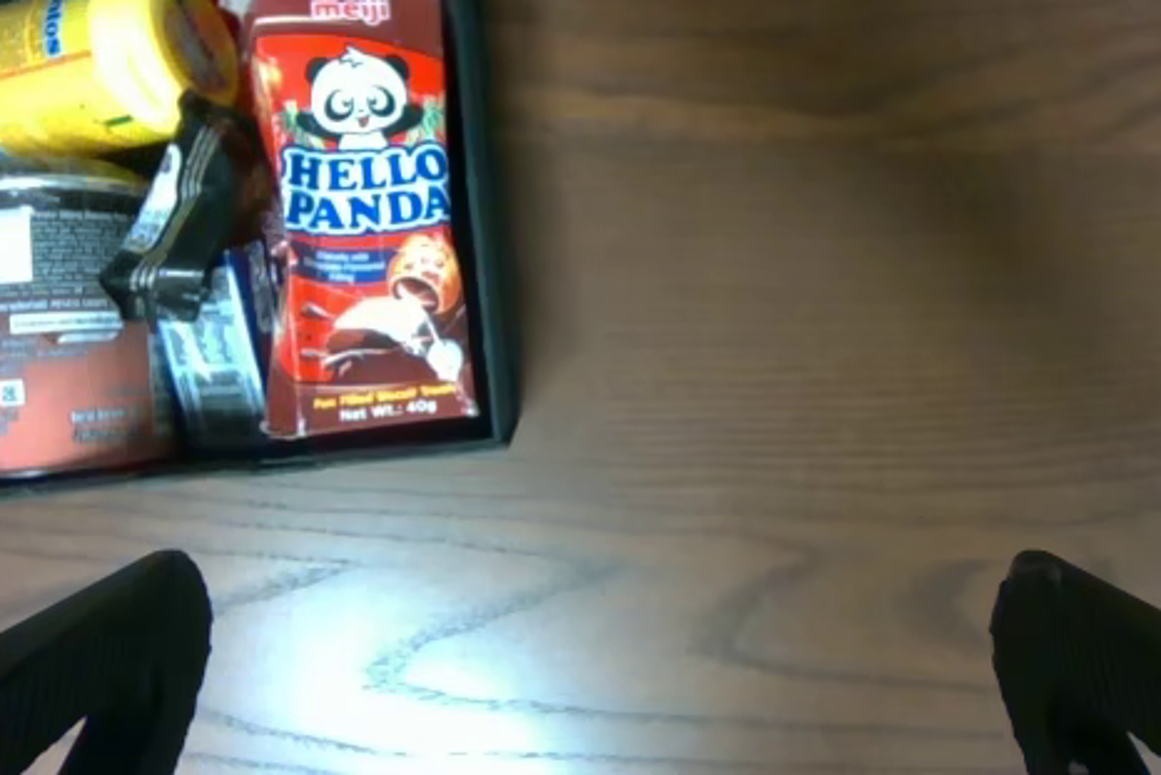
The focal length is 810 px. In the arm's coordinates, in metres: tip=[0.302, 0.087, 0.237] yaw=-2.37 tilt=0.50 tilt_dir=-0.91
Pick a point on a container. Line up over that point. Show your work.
Container: pixel (61, 68)
Where the gripper would land: (566, 444)
Gap right in the picture ≈ -0.169 m
Gap up in the picture ≈ 0.129 m
Picture right, in the arm's axes = (cos(yaw), sin(yaw)) = (cos(-2.37), sin(-2.37)) = (-0.717, -0.697)
Picture up, in the arm's axes = (-sin(yaw), cos(yaw)) = (0.697, -0.717)
Move = gap right * picture right + gap up * picture up = -0.169 * (-0.717, -0.697) + 0.129 * (0.697, -0.717) = (0.211, 0.025) m
Goal = tip + move = (0.302, 0.087) + (0.211, 0.025) = (0.513, 0.112) m
Distance to move = sqrt(0.211^2 + 0.025^2) = 0.212 m
Lined up to begin with (within 0.02 m)? 0.212 >= 0.02, so no
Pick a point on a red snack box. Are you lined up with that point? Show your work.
Red snack box: pixel (342, 43)
Where the gripper would land: (566, 444)
Gap right in the picture ≈ -0.071 m
Gap up in the picture ≈ 0.131 m
Picture right, in the arm's axes = (cos(yaw), sin(yaw)) = (cos(-2.37), sin(-2.37)) = (-0.717, -0.697)
Picture up, in the arm's axes = (-sin(yaw), cos(yaw)) = (0.697, -0.717)
Move = gap right * picture right + gap up * picture up = -0.071 * (-0.717, -0.697) + 0.131 * (0.697, -0.717) = (0.142, -0.044) m
Goal = tip + move = (0.302, 0.087) + (0.142, -0.044) = (0.444, 0.043) m
Distance to move = sqrt(0.142^2 + (-0.044)^2) = 0.149 m
Lined up (within 0.02 m)? 0.149 >= 0.02, so no
